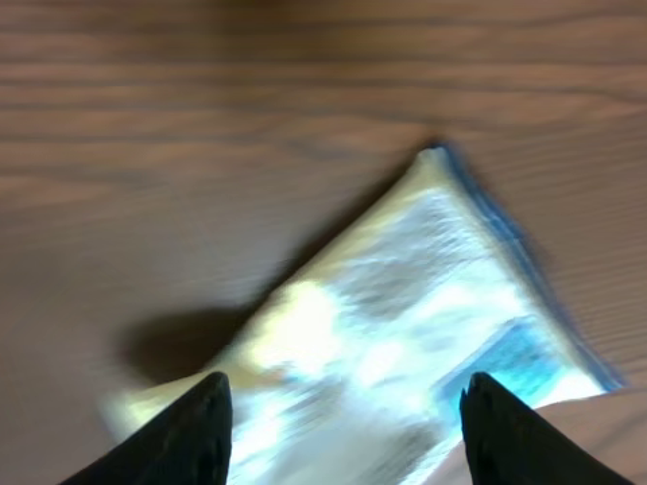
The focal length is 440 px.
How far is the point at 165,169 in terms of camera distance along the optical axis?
212 mm

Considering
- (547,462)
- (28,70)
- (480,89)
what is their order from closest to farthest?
(547,462) < (28,70) < (480,89)

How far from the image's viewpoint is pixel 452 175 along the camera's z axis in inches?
9.00

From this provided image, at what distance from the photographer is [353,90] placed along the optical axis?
8.47 inches

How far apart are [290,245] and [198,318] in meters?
0.060

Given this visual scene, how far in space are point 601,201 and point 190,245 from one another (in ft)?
0.746

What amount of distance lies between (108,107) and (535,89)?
0.212m

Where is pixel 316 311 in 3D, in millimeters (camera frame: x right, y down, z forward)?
(-3, 31, 198)

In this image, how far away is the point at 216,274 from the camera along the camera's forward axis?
0.224 meters

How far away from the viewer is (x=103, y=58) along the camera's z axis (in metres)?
0.200

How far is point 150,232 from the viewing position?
0.217 meters

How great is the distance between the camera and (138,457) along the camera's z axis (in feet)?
0.210

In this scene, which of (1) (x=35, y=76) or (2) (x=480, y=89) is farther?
(2) (x=480, y=89)

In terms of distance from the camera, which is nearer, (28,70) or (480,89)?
(28,70)

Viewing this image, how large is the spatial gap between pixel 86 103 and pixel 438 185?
0.165 m

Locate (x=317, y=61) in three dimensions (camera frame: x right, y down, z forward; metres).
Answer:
(-0.003, -0.087, 0.211)

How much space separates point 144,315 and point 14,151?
0.312 ft

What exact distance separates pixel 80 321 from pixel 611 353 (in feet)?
0.997

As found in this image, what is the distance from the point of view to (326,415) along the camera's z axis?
20.1cm

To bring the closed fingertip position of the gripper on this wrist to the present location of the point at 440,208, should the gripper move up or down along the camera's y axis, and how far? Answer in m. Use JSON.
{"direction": "up", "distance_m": 0.049}

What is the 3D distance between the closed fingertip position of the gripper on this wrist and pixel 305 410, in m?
0.114

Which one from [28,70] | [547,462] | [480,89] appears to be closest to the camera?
[547,462]

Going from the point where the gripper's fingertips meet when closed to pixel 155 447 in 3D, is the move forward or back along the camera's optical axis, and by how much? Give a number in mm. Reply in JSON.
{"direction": "back", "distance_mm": 29}

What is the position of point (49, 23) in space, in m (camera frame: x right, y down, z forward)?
(-0.119, -0.096, 0.195)

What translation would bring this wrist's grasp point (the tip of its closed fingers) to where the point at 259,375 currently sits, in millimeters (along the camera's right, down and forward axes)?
(-32, 26, 105)

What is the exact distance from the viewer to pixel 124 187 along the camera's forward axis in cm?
21.1
